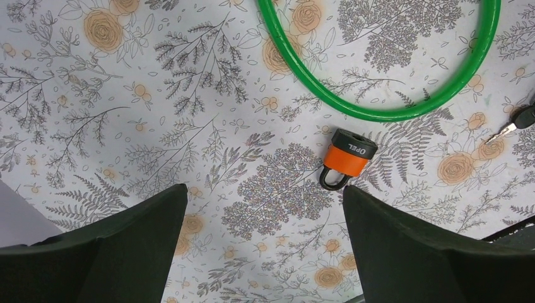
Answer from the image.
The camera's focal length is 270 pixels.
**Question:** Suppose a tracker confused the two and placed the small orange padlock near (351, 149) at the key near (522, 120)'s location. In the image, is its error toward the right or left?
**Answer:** right

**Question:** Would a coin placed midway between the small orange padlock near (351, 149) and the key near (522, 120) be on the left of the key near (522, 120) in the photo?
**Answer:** yes

